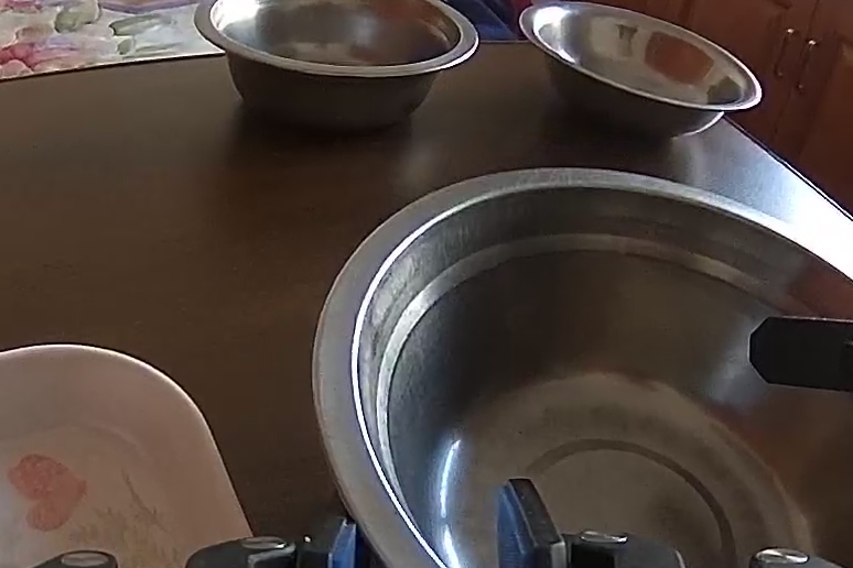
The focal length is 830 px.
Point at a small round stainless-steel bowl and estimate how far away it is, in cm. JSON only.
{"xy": [290, 69], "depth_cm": 31.5}
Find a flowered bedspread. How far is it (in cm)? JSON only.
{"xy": [51, 40], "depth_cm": 101.6}
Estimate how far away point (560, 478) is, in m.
0.201
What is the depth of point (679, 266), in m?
0.221
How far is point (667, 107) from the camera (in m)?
0.367
